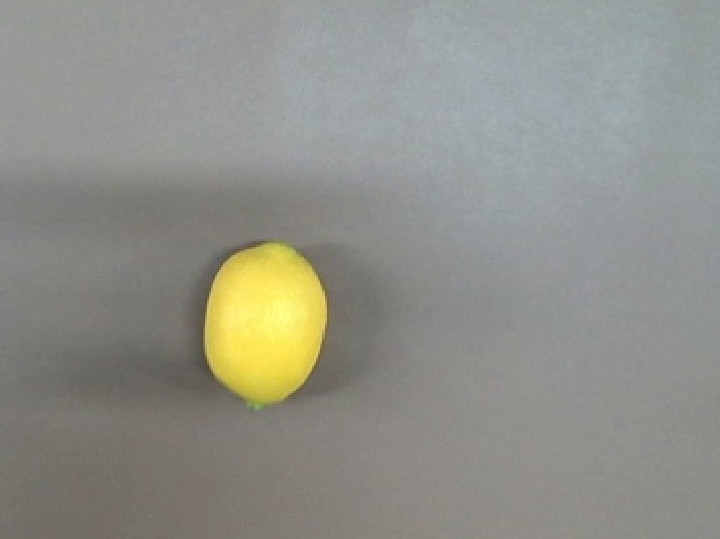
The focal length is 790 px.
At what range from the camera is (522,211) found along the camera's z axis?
0.424 m

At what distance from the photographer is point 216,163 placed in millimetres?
415

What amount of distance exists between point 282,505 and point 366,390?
0.085 metres

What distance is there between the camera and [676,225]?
1.402ft

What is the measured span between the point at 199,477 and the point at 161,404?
0.049 meters

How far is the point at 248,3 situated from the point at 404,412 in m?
0.232

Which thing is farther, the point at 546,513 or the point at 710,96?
the point at 546,513

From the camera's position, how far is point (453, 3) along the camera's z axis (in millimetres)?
407

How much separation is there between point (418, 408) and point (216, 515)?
13.5 cm

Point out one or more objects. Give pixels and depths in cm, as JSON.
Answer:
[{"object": "lemon", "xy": [266, 323], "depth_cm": 37.3}]

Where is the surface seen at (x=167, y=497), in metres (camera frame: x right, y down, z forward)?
(-0.113, 0.134, 0.443)

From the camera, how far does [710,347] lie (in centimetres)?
43.8

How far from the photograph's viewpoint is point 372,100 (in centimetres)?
41.3

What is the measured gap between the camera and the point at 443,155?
1.373 feet

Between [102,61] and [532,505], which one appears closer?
[102,61]

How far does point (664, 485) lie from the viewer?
0.450m

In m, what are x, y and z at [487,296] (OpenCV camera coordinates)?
(0.067, 0.015, 0.430)
